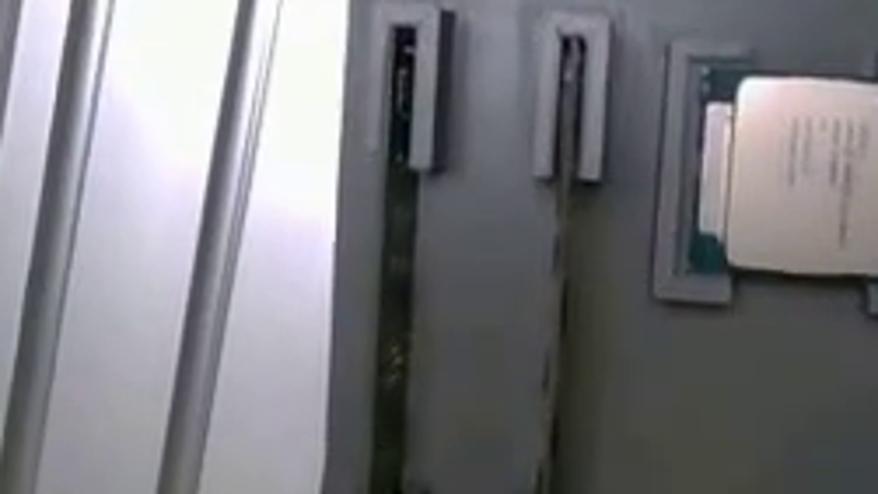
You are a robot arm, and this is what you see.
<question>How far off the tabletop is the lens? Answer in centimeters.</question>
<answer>It's 32 centimeters up.</answer>
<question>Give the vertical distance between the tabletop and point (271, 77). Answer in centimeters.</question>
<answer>It's 0 centimeters up.</answer>
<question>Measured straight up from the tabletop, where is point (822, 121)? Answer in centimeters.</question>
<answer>Its height is 2 centimeters.</answer>
